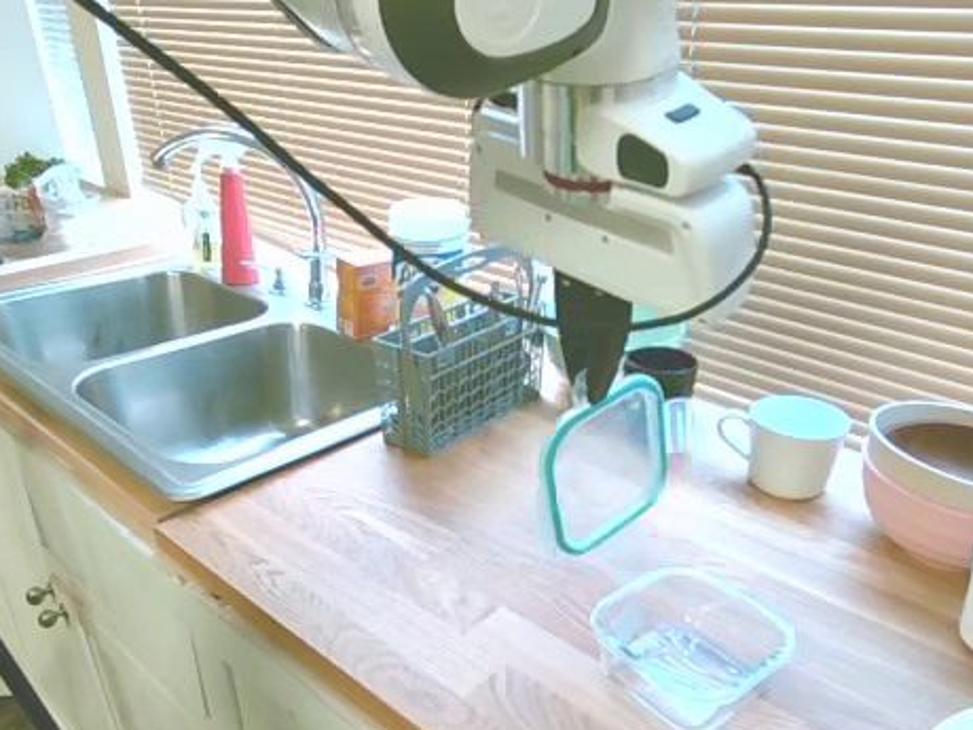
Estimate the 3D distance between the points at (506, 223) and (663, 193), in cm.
14.1
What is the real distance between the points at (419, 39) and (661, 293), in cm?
19.4
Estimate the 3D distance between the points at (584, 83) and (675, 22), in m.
0.057
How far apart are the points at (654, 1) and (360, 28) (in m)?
0.141
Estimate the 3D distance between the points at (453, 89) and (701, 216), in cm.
13.8
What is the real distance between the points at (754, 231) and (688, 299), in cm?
4.8
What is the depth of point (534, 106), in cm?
43.6
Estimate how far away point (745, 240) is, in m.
0.442
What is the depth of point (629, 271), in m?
0.481
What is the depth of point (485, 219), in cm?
55.4
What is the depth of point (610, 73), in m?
0.408
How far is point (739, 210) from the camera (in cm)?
43.1
